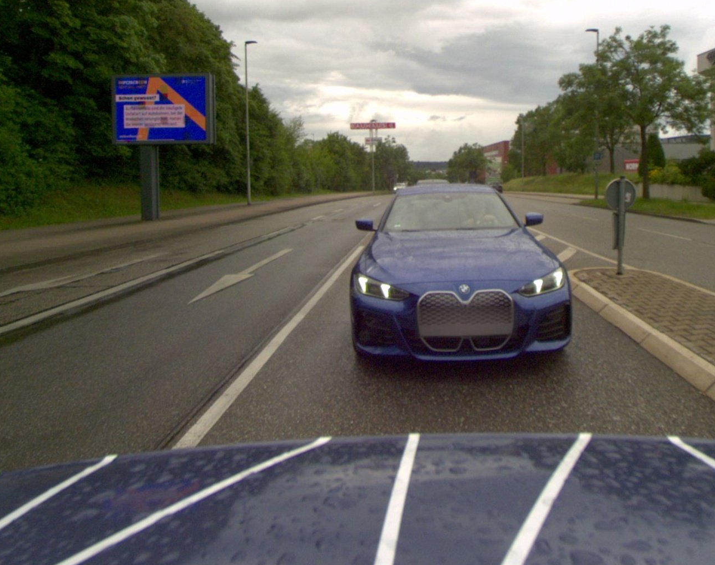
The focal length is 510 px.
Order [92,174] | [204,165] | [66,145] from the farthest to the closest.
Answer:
[204,165], [92,174], [66,145]

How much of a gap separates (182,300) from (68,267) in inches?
200

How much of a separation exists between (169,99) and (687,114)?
25.1 meters

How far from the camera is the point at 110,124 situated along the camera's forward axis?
81.6 feet

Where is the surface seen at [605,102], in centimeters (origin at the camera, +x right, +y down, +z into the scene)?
(1185, -846, 2174)

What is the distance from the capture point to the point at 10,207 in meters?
20.2

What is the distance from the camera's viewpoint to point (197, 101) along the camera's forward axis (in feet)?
64.2

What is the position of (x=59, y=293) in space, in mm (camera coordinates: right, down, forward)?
(-4757, 66, 9081)

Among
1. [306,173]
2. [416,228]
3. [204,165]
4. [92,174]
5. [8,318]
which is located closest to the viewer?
[416,228]

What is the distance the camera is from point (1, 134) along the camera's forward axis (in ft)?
61.2

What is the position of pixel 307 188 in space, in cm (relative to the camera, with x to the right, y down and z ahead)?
(-566, -1144, 6026)

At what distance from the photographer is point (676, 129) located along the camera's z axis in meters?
20.0

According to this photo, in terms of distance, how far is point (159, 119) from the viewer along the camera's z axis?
65.2ft

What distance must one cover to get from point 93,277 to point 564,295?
901 centimetres

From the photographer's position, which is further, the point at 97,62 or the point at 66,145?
the point at 66,145

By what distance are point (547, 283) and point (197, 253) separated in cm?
1044

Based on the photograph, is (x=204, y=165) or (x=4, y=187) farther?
(x=204, y=165)

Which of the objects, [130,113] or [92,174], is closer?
[130,113]

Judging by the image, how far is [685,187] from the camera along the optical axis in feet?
96.5

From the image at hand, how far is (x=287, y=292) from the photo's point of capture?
8085 mm

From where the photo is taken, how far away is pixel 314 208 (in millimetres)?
30517

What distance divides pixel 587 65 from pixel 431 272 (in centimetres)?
2514

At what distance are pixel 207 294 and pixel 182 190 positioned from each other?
28.9 meters
